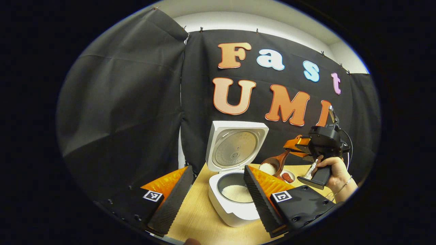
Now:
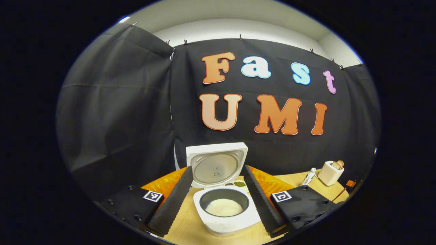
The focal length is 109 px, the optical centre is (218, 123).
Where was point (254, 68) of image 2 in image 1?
[269, 60]
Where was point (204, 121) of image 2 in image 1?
[215, 104]
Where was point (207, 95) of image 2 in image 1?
[221, 78]
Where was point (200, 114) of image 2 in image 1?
[212, 97]
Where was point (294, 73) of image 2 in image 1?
[305, 70]
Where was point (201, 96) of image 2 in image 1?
[214, 80]
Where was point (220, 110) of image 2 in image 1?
[233, 94]
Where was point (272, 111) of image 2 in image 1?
[283, 101]
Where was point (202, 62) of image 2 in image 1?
[218, 48]
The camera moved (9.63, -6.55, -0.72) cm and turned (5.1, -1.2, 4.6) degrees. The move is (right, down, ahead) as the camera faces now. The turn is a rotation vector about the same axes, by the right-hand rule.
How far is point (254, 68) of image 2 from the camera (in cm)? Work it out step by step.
In image 1: (269, 60)
Lens distortion: too large to triangulate
Depth ≈ 68.3 cm
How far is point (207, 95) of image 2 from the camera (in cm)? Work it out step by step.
In image 1: (221, 78)
Lens distortion: too large to triangulate
Depth ≈ 78.5 cm
